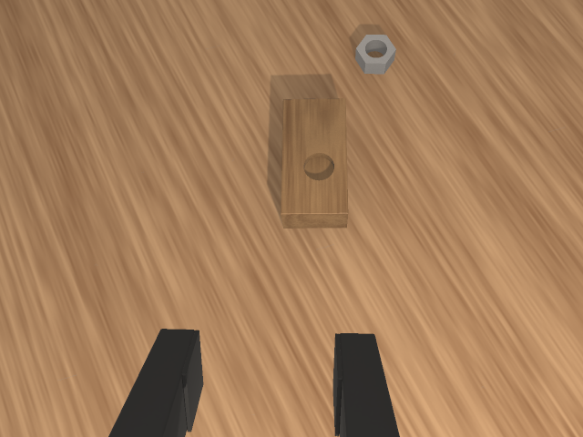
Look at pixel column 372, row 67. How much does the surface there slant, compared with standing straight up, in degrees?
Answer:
1°
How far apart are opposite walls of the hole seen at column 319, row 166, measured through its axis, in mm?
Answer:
20mm
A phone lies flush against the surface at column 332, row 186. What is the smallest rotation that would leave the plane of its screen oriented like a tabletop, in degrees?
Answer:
0°
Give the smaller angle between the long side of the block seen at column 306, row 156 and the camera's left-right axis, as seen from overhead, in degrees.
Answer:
89°
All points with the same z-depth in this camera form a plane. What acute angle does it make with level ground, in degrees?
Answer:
21°
